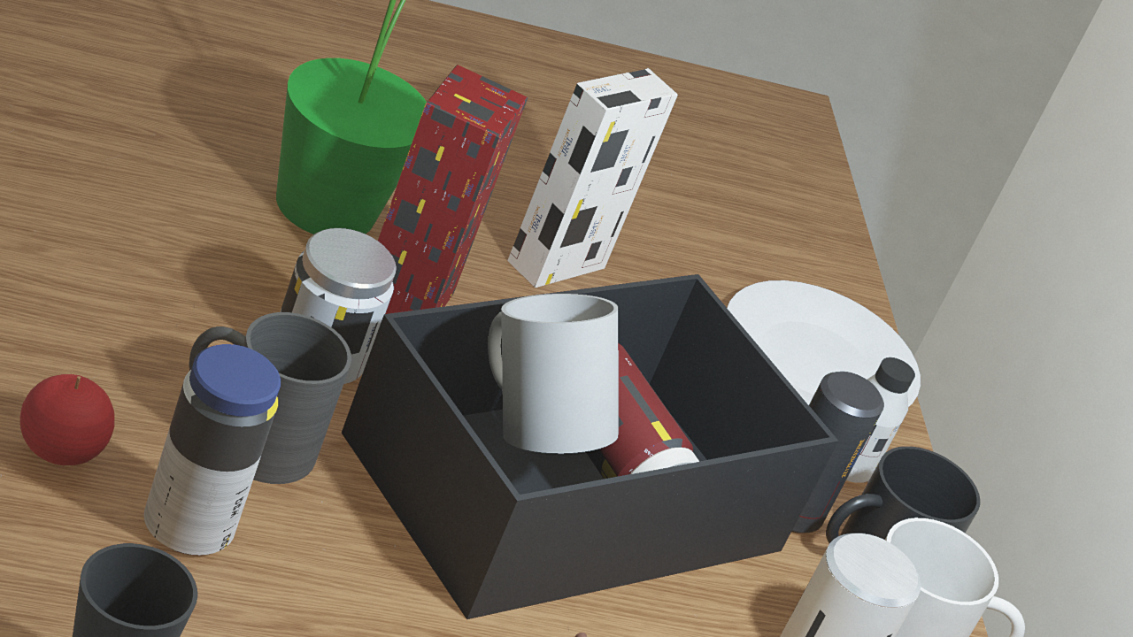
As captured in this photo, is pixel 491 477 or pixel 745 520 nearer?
pixel 491 477

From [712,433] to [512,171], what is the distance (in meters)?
0.38

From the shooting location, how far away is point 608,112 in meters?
2.02

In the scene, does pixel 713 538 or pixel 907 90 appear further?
pixel 907 90

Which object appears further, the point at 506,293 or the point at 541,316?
the point at 506,293

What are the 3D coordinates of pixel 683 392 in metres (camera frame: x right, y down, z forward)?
(0.096, 0.060, 2.031)

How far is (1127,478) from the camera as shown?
228.0 cm

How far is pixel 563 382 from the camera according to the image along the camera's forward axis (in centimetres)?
179.0

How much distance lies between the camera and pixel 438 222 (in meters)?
1.97

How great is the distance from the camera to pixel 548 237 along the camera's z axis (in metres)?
2.10

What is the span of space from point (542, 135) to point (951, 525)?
60.8 centimetres

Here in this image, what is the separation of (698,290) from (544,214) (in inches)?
6.78

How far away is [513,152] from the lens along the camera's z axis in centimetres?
228.3

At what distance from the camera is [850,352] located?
7.219 feet

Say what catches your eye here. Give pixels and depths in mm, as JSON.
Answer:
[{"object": "mug", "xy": [557, 372], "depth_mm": 1788}]

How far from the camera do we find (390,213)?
1.97m

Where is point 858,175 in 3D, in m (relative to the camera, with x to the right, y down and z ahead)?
(0.432, -0.212, 3.674)

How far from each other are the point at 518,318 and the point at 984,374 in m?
0.95
